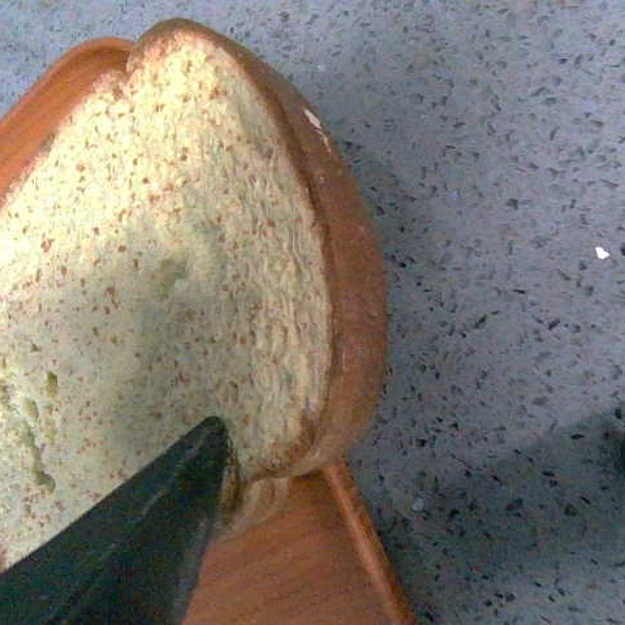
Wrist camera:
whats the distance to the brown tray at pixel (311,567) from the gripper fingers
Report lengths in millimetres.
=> That's about 50 mm.
